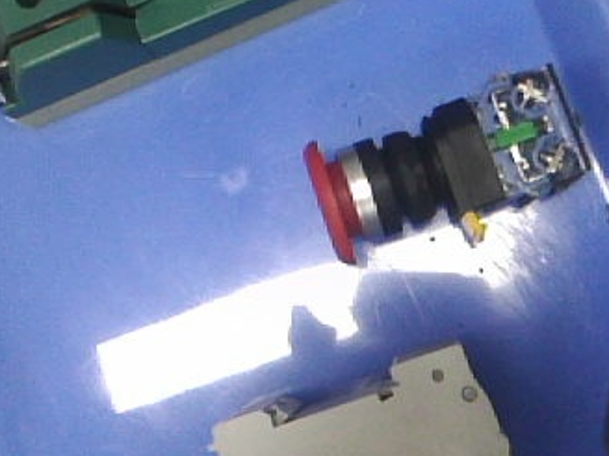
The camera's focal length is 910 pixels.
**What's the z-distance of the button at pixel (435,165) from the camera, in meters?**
0.256 meters.

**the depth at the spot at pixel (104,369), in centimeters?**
29.5 centimeters.

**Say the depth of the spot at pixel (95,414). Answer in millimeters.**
295 millimeters.

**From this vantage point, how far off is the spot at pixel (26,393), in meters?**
0.298 meters.

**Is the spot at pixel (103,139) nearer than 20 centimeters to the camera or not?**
No.

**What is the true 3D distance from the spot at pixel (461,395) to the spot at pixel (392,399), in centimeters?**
1.8 centimeters.

